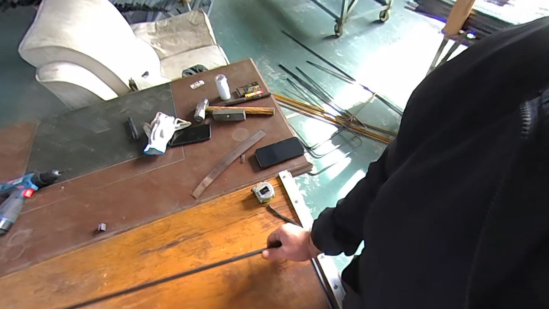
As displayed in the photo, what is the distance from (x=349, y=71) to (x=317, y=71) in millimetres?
293

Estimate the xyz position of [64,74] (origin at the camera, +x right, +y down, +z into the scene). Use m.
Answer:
(-0.987, -0.379, 1.170)

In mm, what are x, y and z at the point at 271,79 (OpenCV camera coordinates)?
(-30, -709, 2353)

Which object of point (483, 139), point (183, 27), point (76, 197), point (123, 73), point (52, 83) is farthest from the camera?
point (183, 27)

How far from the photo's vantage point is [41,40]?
45.18 inches

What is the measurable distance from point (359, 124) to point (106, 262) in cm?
171.2

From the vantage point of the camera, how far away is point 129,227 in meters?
0.75

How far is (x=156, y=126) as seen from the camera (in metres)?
0.94

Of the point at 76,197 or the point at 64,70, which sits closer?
the point at 76,197

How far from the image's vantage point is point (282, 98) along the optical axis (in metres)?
2.16

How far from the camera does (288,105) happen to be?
2092mm

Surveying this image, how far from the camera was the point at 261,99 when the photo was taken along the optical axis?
1024 millimetres

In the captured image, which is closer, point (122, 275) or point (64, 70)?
point (122, 275)

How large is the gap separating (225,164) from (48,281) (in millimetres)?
573

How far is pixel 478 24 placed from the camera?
1.58 metres

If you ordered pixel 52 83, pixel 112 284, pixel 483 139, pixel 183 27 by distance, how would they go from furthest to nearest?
pixel 183 27, pixel 52 83, pixel 112 284, pixel 483 139

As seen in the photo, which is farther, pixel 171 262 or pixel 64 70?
pixel 64 70

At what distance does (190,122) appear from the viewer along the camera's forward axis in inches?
38.42

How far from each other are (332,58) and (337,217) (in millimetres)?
2250

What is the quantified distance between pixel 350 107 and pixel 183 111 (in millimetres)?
1379

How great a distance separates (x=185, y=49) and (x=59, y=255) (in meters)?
1.75

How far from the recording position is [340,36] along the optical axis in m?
2.60

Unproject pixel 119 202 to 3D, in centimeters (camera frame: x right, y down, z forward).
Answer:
(-49.3, 15.2, 79.1)
